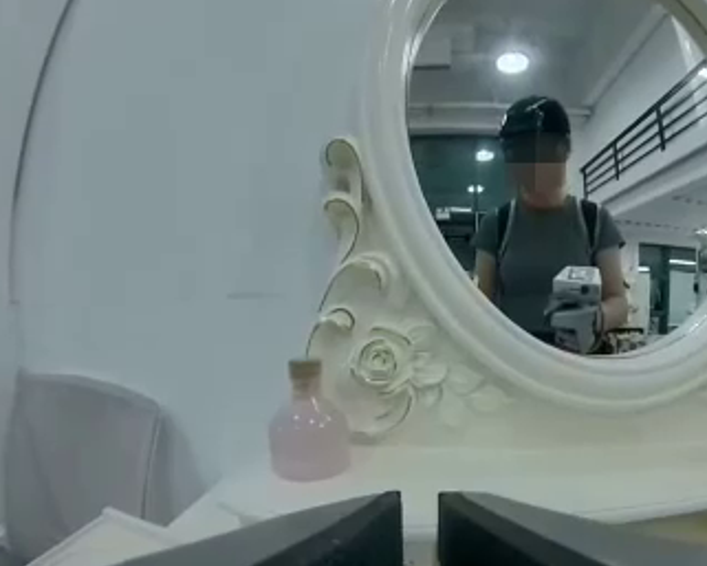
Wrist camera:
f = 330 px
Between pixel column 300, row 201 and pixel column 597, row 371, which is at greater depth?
pixel column 300, row 201
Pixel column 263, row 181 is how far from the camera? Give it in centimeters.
41cm
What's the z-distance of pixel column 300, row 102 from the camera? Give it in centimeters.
40cm
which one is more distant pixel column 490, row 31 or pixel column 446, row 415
pixel column 490, row 31
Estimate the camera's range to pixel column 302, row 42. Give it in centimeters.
40cm
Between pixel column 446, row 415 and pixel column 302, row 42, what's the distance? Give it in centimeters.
49cm
